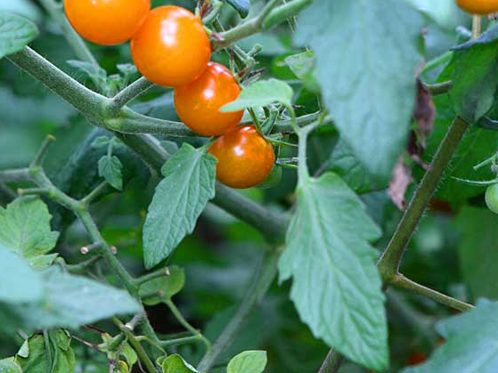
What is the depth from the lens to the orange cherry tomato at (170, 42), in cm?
66.9
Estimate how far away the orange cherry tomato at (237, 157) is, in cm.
69.7
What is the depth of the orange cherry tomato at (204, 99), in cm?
68.5
